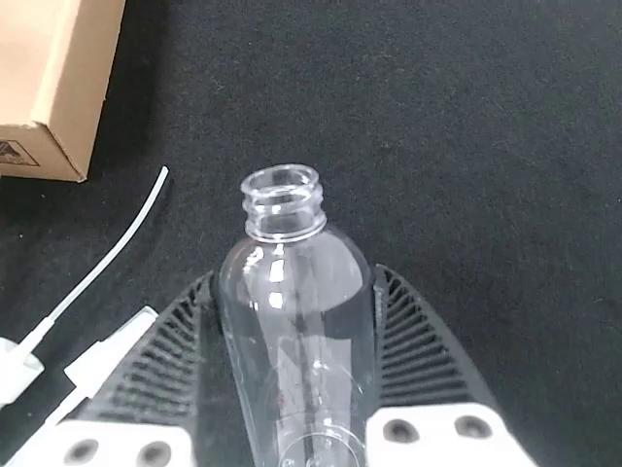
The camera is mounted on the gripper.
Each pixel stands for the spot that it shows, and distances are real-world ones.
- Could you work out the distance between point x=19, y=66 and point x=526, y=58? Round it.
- 0.31 m
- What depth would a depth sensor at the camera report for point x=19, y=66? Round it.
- 0.24 m
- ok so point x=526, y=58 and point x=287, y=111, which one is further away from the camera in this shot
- point x=526, y=58
